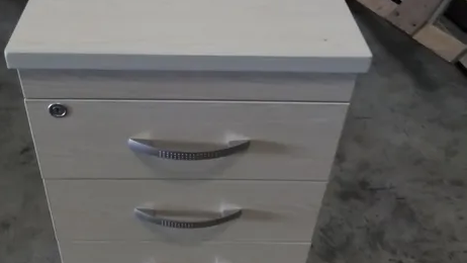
### Is the metal drawer handle located at (x=186, y=154) less than 200 cm out from the lens?
Yes.

### What's the z-distance of the beech cabinet drawer located at (x=184, y=139) from the camera?
118.1 cm.

### camera to point (x=246, y=91) distance pls
112.6 cm.

